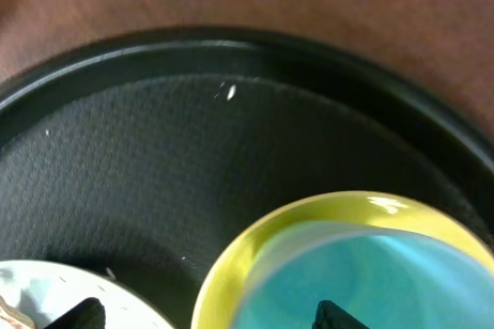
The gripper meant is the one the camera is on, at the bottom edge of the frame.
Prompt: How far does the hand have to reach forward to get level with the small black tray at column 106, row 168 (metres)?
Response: 0.094

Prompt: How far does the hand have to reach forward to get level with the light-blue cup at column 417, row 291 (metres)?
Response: 0.044

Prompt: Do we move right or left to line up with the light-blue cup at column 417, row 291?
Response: right

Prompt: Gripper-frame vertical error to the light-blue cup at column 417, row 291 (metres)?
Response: down by 0.029

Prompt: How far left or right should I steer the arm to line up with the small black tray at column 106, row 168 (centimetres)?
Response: left by 5.2

